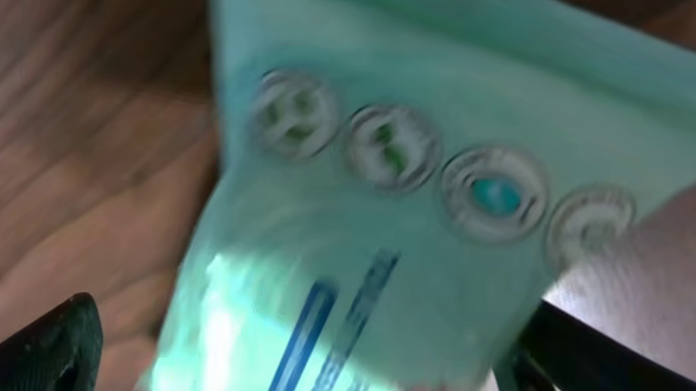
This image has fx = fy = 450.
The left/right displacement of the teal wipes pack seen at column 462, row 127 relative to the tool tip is 3.0 cm to the right.
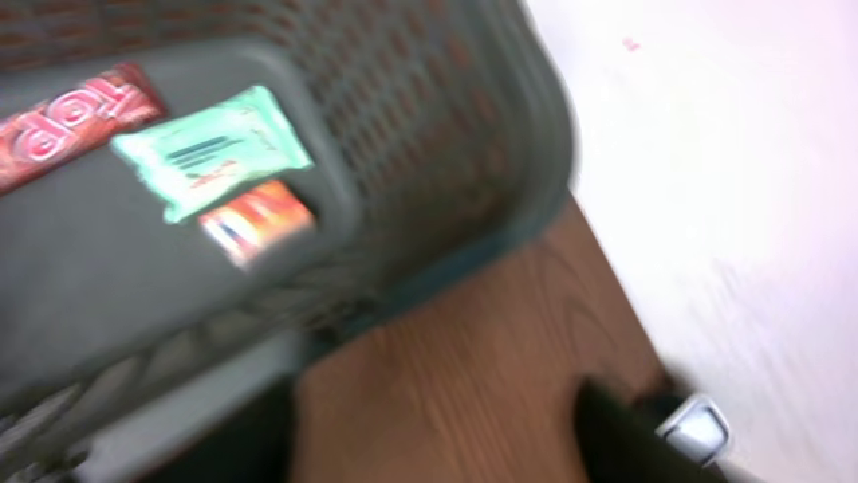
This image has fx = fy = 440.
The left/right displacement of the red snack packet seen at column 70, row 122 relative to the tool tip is 27.5 cm to the left.
